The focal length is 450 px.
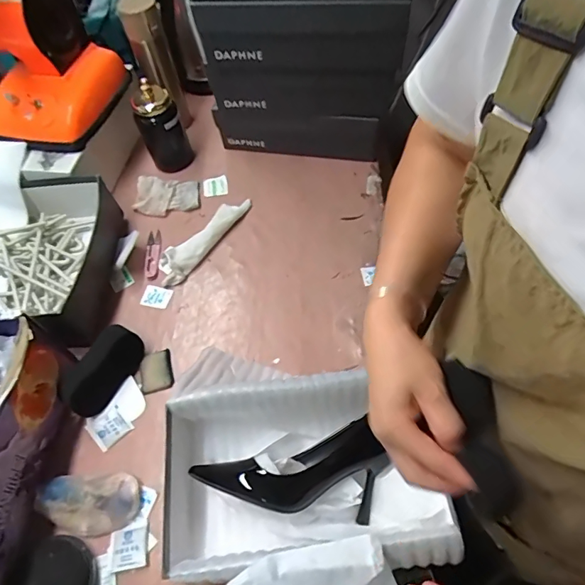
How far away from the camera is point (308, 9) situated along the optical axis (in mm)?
592

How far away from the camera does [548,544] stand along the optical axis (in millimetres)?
395

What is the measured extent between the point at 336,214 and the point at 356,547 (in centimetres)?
50.7

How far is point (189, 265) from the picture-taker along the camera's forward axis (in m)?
0.724

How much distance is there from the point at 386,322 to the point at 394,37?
1.526 feet

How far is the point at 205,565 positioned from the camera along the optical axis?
445 millimetres

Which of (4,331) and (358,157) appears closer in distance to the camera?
(4,331)

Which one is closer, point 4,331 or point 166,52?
point 4,331

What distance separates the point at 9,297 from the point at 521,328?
72.0 centimetres

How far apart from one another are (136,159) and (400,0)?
54.1cm

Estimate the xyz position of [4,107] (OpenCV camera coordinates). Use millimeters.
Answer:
(-448, -288, 701)

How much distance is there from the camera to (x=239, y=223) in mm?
769

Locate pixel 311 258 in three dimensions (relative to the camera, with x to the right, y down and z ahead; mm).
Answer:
(31, -56, 735)

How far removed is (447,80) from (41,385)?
0.558 metres

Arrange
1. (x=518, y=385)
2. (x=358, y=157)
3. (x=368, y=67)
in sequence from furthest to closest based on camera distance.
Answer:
(x=358, y=157) → (x=368, y=67) → (x=518, y=385)

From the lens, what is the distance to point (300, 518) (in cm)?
50.1

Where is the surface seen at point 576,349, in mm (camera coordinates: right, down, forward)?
(152, 31, 241)

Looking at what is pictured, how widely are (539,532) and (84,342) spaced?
0.603m

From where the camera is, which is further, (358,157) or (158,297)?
(358,157)

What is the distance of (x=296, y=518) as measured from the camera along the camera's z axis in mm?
501

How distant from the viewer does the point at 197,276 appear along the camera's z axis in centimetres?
72.8

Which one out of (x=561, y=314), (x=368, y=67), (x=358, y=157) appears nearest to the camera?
(x=561, y=314)

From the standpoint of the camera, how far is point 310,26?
611 mm
